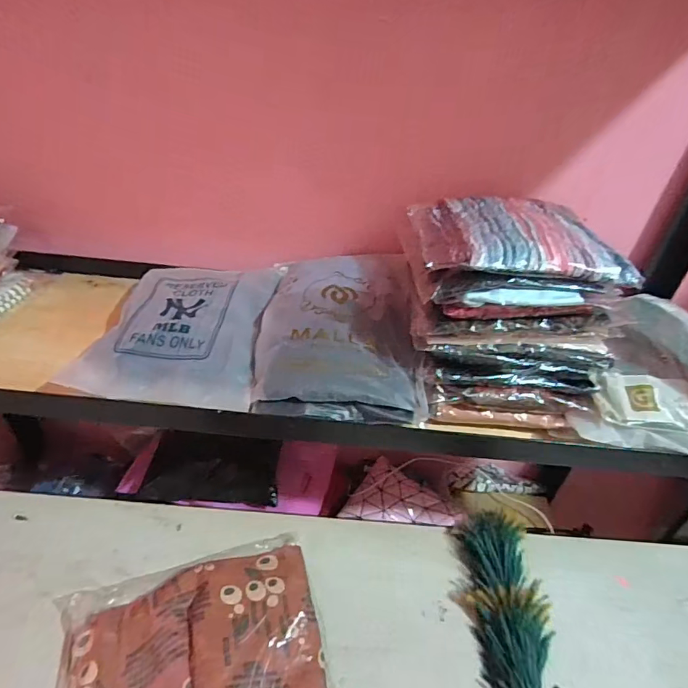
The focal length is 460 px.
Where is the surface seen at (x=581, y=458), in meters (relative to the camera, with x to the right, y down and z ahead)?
(0.614, 0.298, 1.199)

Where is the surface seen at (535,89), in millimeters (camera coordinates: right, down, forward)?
(350, -466, 847)

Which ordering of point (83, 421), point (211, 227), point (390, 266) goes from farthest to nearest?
point (83, 421)
point (211, 227)
point (390, 266)

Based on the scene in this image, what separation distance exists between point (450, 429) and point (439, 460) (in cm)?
63.6

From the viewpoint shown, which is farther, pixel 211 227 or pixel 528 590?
pixel 211 227

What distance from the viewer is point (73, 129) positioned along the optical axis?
93.5 centimetres

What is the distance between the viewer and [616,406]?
0.68m

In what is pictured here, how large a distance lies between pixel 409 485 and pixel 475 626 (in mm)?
603

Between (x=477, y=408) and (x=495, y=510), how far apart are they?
17.0cm

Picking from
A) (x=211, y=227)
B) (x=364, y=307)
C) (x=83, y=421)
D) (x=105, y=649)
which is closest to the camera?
(x=105, y=649)

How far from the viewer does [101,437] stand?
50.99 inches

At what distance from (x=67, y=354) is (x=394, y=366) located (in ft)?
1.94

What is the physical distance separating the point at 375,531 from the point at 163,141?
0.88 meters

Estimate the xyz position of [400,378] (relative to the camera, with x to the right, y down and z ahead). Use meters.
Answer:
(0.086, 0.053, 0.708)

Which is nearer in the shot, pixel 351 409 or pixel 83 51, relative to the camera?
pixel 351 409

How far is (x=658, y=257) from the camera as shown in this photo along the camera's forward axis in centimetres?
87.3

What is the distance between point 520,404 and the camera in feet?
2.22

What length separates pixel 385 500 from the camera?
3.824 ft

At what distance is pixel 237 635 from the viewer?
58.6cm

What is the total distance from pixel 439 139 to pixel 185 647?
0.94 m

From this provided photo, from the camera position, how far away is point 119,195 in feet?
3.33

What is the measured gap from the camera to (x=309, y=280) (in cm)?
84.8
